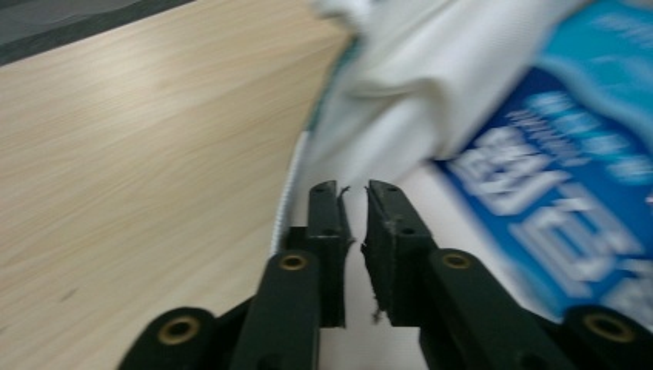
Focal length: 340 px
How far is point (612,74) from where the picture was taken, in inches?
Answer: 6.8 in
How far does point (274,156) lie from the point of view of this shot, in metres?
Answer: 0.244 m
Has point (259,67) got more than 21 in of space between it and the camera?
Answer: No
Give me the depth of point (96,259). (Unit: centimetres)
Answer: 20.3 cm
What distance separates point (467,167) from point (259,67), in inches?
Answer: 7.8 in
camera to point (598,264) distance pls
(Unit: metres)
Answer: 0.144 m
